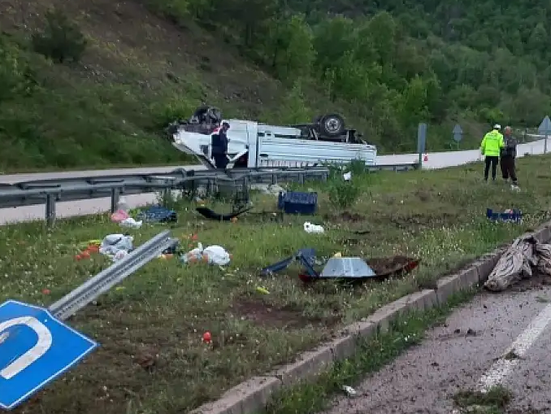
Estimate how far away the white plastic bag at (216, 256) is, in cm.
827.3
